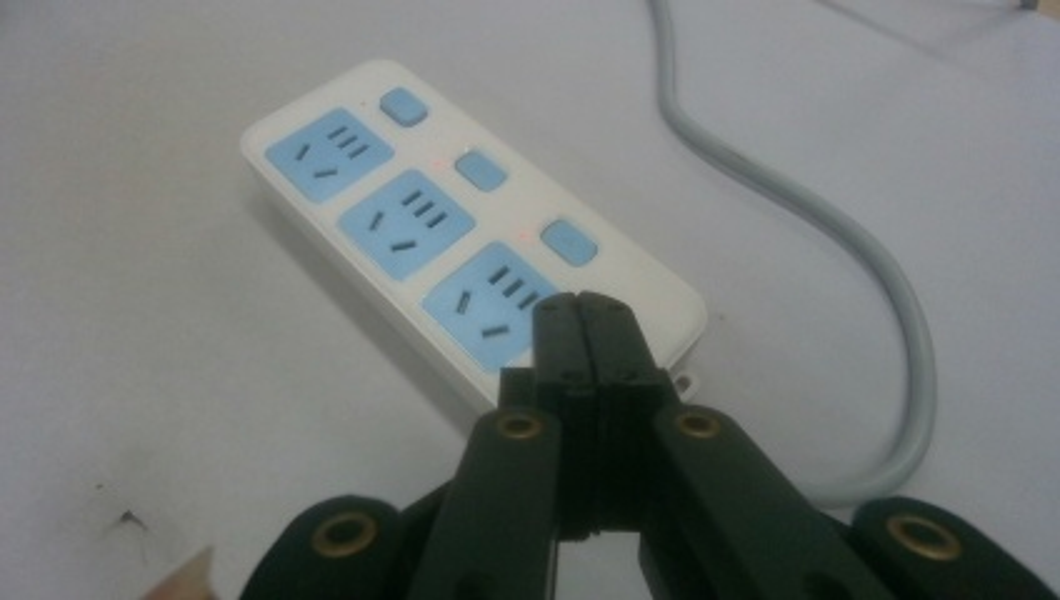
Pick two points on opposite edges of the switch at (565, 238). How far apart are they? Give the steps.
Physical size ~ 1.7 cm
Edges: (550, 225), (589, 259)
Apparent size = sqrt((589 - 550)**2 + (259 - 225)**2) = 52 px
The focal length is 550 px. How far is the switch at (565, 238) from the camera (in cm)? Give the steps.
Depth = focal length * physical size / apparent size = 550 * 1.7 / 52 = 18.0 cm
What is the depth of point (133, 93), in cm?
23.8
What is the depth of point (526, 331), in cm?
16.0
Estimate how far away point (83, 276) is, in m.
0.20
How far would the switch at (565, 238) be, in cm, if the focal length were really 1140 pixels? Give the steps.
Depth = focal length * physical size / apparent size = 1140 * 1.7 / 52 = 37.3 cm
